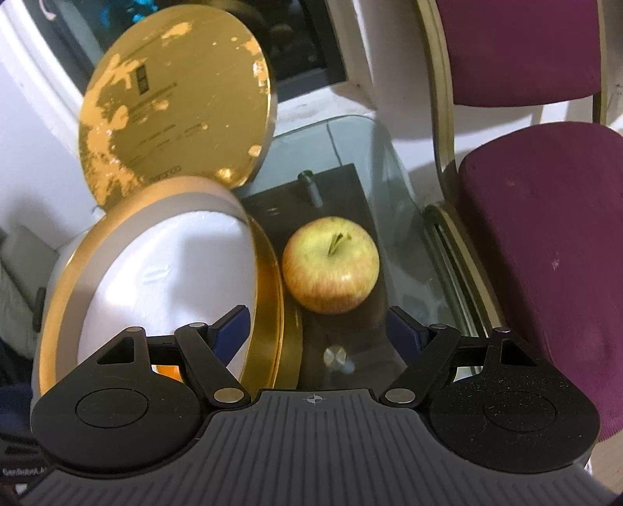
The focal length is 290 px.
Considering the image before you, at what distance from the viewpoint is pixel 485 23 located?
222 millimetres

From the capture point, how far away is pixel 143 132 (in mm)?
344

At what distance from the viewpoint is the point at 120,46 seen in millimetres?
300

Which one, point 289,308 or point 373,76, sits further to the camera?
point 373,76

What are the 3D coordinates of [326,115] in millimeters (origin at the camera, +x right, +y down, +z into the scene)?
(14, -226, 463)

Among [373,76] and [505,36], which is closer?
[505,36]

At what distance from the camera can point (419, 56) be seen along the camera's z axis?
0.333 meters

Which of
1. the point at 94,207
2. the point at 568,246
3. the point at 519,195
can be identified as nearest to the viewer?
the point at 568,246

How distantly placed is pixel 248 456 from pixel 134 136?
0.450 meters

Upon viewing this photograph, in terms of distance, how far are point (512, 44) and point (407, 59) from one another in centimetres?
15.7

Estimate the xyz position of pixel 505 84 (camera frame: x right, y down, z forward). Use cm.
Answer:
(23.9, -20.8, 27.2)

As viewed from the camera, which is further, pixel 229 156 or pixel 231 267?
pixel 229 156

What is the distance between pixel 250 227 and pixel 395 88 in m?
0.329

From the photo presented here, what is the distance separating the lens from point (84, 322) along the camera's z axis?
0.329 m

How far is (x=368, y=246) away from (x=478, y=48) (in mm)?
282

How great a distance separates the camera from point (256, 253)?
0.210 metres

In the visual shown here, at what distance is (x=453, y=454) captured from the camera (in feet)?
0.125

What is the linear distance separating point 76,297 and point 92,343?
0.079 m

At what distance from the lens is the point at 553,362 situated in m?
0.172

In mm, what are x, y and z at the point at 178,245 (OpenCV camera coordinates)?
(-180, -2, 343)

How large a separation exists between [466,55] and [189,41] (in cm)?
36.0

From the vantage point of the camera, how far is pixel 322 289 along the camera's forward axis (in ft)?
0.689

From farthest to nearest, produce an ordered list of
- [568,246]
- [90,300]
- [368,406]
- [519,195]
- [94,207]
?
[94,207]
[90,300]
[519,195]
[568,246]
[368,406]
